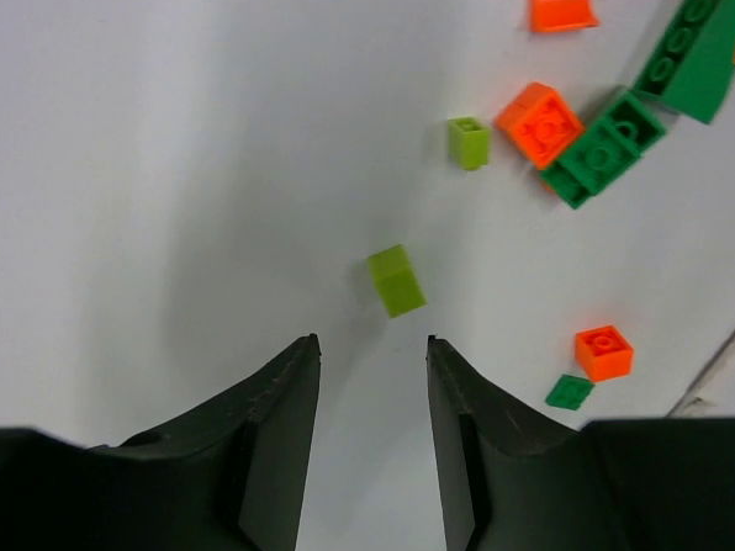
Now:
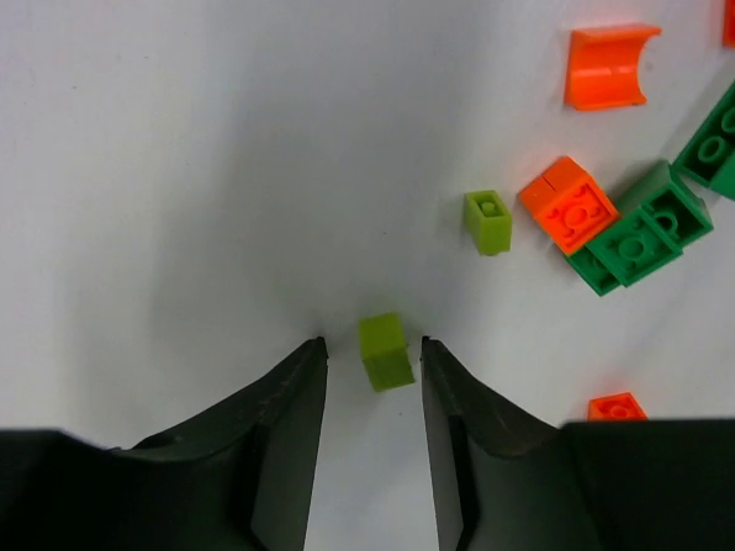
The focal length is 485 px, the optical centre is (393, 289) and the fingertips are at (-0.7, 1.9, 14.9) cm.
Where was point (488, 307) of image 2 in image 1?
[477, 231]
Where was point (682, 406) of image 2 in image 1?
[664, 338]
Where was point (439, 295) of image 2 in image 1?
[432, 218]
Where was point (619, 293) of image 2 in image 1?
[591, 207]
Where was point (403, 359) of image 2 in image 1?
[412, 282]
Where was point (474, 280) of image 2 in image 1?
[461, 202]
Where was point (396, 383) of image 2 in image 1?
[406, 309]
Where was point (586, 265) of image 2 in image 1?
[559, 181]
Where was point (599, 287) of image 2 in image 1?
[573, 201]
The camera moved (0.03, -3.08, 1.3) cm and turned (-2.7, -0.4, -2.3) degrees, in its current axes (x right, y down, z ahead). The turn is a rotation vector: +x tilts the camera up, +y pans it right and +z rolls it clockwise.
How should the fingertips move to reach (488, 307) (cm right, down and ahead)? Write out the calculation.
In image 1: (477, 231)
Lens distortion: small
Corrected for the turn = (477, 231) rotated by (2.7, 0.4, 2.3) degrees = (484, 211)
Disparity in y = 211 - 307 = -96 px
Pixels from centre = 211 - 289 = -78 px
Depth = (focal length * move down - pixels from centre * move ahead) / disparity = (485 * (-3.08) - (-78) * 1.3) / (-96) = (-1493.8 - (-101.4)) / (-96) = -1392.4 / (-96) = 14.5 cm
Right of the camera = (x - centre x) * depth / focal length = (488 - 393) * 14.5 / 485 = 2.8 cm
Down from the camera = (y - centre y) * depth / focal length = (307 - 289) * 14.5 / 485 = 0.5 cm
Offset = (right, down, depth) - fingertips = (2.8, 0.5, 14.5) - (-0.7, 1.9, 14.9) = (3.5, -1.4, -0.4) cm
Would closing now pinch that exact spot? maybe
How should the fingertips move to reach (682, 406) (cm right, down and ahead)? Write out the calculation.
In image 1: (664, 338)
Lens distortion: small
Corrected for the turn = (664, 338) rotated by (2.7, 0.4, 2.3) degrees = (666, 326)
Disparity in y = 326 - 406 = -80 px
Pixels from centre = 326 - 289 = 37 px
Depth = (focal length * move down - pixels from centre * move ahead) / disparity = (485 * (-3.08) - 37 * 1.3) / (-80) = (-1493.8 - 48.1) / (-80) = -1541.9 / (-80) = 19.3 cm
Right of the camera: about 11.7 cm
Down from the camera: about 4.7 cm
Offset = (right, down, depth) - fingertips = (11.7, 4.7, 19.3) - (-0.7, 1.9, 14.9) = (12.4, 2.8, 4.4) cm
Would closing now pinch that exact spot? no
